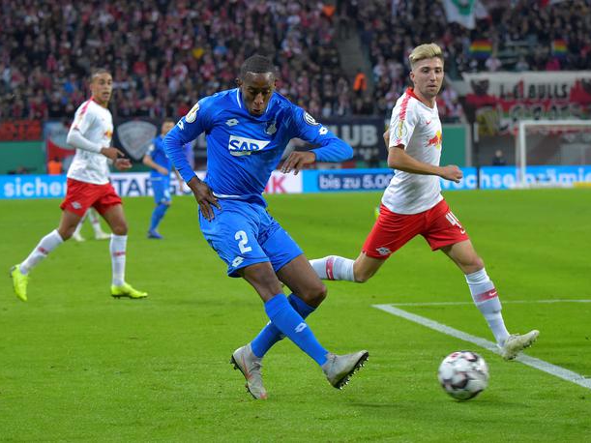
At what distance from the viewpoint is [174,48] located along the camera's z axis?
4445 centimetres

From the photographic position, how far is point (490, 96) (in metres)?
45.5

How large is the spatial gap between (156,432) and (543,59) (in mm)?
44152

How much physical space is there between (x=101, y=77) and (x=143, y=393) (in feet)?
19.5

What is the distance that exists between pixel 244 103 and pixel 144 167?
33520 mm

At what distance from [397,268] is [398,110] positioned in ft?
25.1

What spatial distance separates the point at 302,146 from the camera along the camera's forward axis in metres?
39.8

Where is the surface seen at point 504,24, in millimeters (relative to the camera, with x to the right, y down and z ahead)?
(9413, -8869, 49295)

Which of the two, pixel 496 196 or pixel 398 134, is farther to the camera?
pixel 496 196

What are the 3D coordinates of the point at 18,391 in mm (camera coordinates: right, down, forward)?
(-1766, 1084, 6950)

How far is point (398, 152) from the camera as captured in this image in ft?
25.9

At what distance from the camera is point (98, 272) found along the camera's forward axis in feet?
51.0

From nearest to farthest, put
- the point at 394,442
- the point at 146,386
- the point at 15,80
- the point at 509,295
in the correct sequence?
1. the point at 394,442
2. the point at 146,386
3. the point at 509,295
4. the point at 15,80

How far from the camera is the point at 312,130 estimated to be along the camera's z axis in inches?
282

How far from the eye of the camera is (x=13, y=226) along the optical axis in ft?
80.1

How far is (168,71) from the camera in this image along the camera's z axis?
43509 mm

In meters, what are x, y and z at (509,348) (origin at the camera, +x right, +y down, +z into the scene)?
(1.52, 0.90, 7.76)

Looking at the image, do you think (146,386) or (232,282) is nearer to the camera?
(146,386)

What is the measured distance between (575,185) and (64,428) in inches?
1451

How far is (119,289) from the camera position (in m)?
12.5

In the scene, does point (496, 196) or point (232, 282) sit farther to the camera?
point (496, 196)

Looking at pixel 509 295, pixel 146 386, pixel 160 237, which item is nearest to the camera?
pixel 146 386

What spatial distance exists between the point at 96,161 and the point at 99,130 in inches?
14.4
